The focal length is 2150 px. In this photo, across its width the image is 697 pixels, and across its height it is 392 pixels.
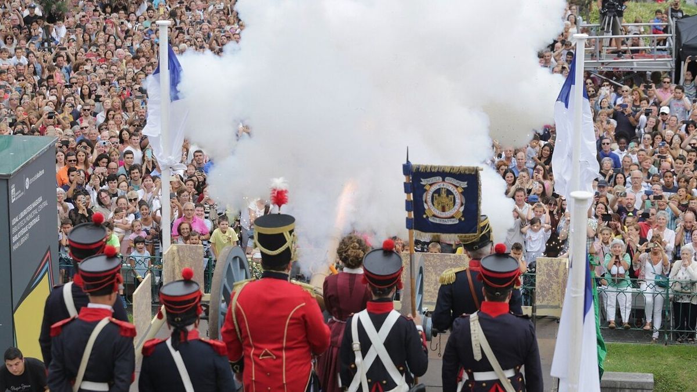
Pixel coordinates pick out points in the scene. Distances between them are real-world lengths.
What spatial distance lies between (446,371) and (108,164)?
55.3 ft

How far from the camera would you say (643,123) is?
3469cm

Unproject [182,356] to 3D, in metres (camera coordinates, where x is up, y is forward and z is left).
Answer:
(-1.01, 13.44, 1.04)

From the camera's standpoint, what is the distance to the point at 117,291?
46.4 ft

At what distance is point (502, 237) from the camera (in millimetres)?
23891

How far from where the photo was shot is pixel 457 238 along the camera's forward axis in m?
16.8

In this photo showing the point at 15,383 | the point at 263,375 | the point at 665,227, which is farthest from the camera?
the point at 665,227

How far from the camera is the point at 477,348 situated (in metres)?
14.3

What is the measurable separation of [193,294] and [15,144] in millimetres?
7189

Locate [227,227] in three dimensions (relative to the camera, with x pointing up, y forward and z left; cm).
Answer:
(-38, 2556, 144)

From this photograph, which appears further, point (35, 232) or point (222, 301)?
point (35, 232)

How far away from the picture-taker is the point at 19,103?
3656 cm

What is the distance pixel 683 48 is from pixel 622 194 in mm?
12315

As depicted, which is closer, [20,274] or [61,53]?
[20,274]

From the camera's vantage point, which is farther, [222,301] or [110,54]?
[110,54]

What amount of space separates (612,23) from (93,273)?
1169 inches

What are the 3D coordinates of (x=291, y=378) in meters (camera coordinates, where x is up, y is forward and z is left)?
(-1.22, 14.27, 0.38)

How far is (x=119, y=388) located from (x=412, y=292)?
328 cm

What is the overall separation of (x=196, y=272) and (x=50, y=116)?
14.1 metres

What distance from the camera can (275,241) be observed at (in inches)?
557

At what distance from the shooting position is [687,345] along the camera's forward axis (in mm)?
23969

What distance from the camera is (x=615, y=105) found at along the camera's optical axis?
36.3 m

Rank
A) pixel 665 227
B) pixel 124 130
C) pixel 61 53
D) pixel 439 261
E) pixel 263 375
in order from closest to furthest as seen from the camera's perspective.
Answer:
pixel 263 375, pixel 439 261, pixel 665 227, pixel 124 130, pixel 61 53
